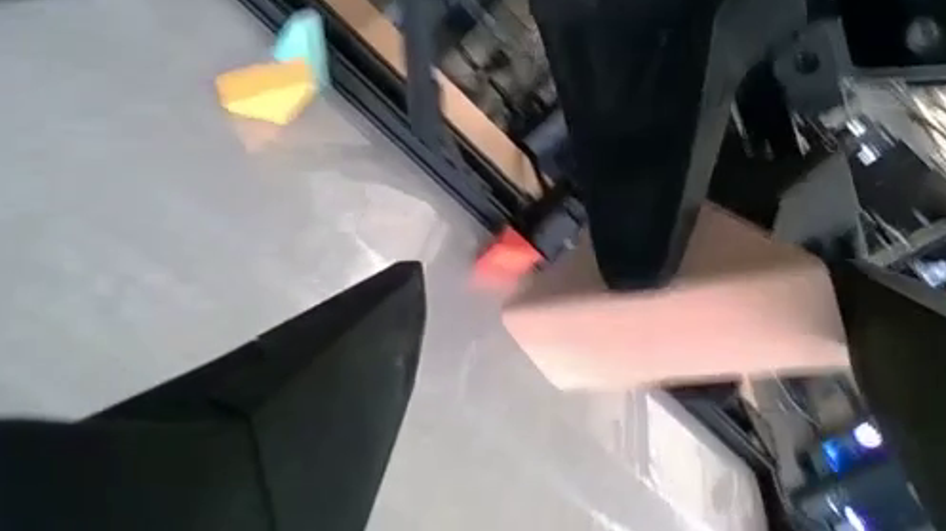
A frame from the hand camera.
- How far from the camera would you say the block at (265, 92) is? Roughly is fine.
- Roughly 42 cm.
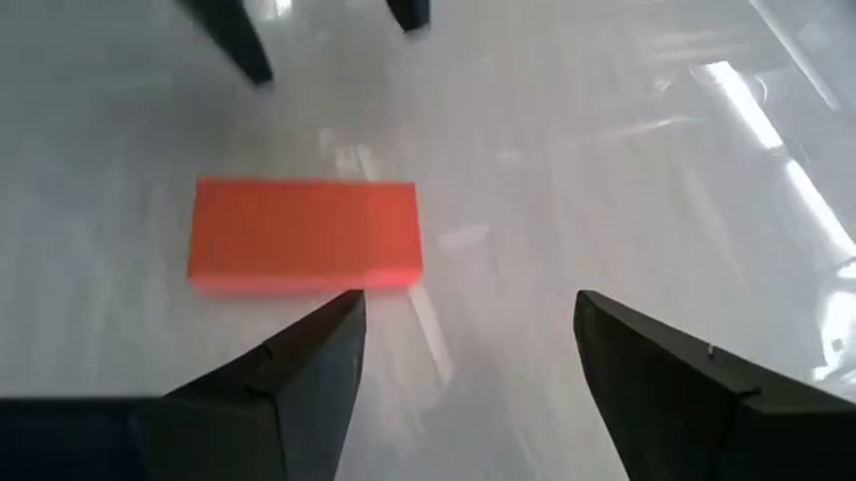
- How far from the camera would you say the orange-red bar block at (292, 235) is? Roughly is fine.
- Roughly 13 cm.
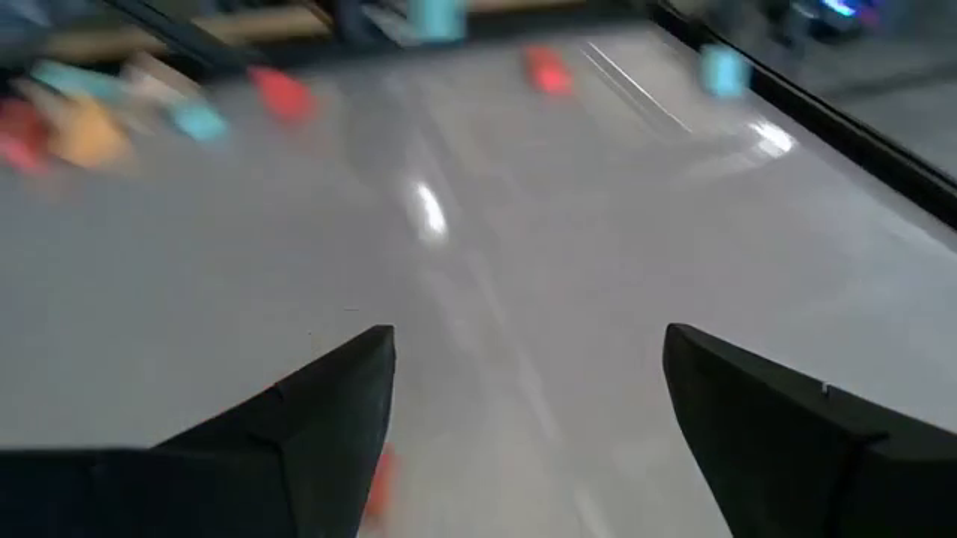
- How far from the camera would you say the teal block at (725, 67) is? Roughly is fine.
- Roughly 47 cm.
